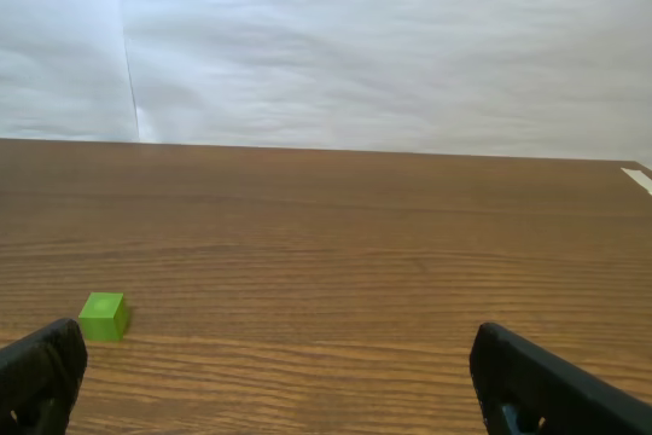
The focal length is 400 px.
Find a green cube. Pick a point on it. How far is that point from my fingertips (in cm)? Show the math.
Where the fingertips would meet: pixel (276, 343), depth ≈ 9.9 cm
Green cube: pixel (104, 312), depth ≈ 29.9 cm
Ahead = object depth − fingertip depth = 29.9 − 9.9 = 20.0 cm
Right of the fingertips ≈ -13.0 cm
Down from the fingertips ≈ 3.8 cm
Total distance = √(ahead² + right² + down²) = √(20.0² + (-13.0)² + 3.8²) = 24.2 cm
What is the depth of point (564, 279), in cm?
38.0
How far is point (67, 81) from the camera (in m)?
0.586
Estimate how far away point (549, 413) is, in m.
0.071
